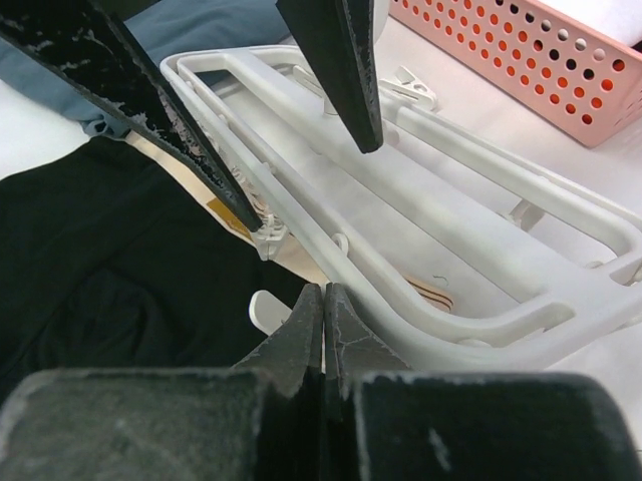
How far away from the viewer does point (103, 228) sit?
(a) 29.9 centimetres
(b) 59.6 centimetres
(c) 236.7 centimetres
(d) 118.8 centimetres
a
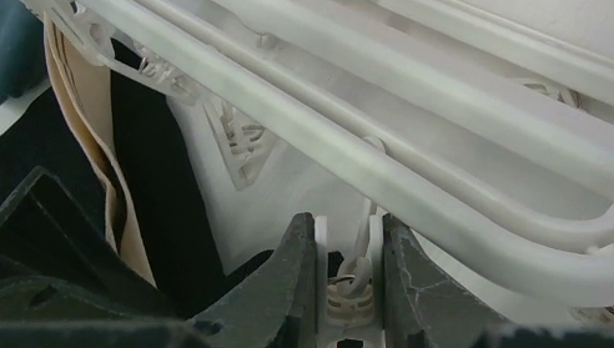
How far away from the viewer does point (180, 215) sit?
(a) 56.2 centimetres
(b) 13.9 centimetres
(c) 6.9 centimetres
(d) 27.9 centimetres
d
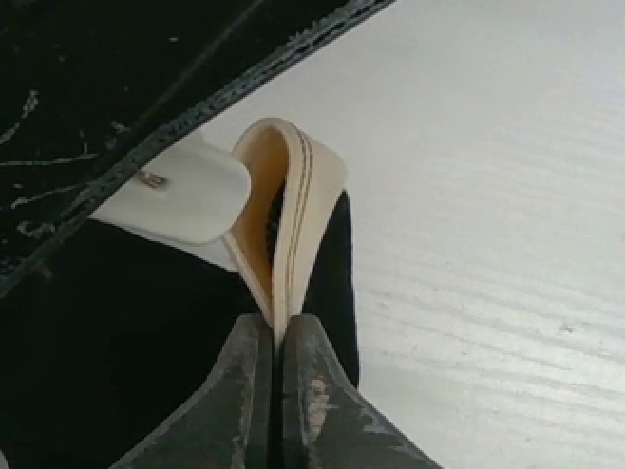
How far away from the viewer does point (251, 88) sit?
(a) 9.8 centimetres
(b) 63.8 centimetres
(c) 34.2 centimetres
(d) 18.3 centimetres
a
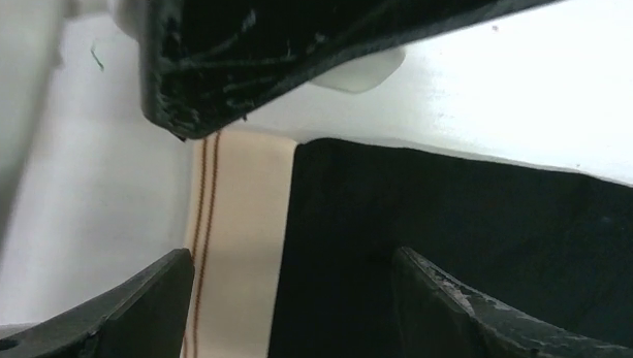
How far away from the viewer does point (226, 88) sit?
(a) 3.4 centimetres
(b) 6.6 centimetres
b
